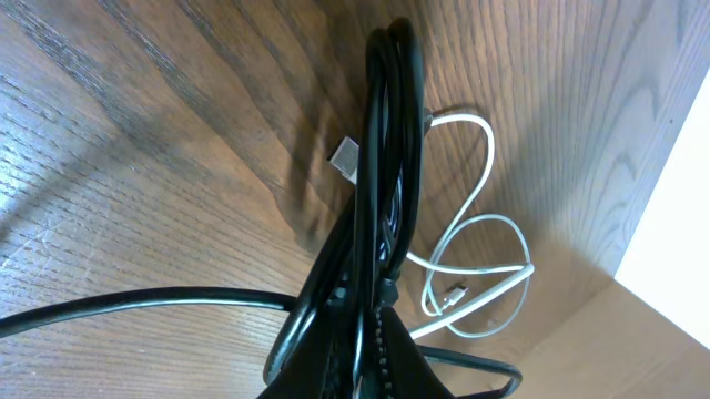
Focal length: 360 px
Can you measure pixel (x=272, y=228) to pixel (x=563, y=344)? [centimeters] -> 95.1
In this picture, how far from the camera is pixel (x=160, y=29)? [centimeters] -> 9.3
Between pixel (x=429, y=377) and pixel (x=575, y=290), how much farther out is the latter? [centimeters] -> 63.6
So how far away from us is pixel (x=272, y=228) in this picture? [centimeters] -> 16.0
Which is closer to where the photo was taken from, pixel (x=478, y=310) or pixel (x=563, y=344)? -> pixel (x=478, y=310)
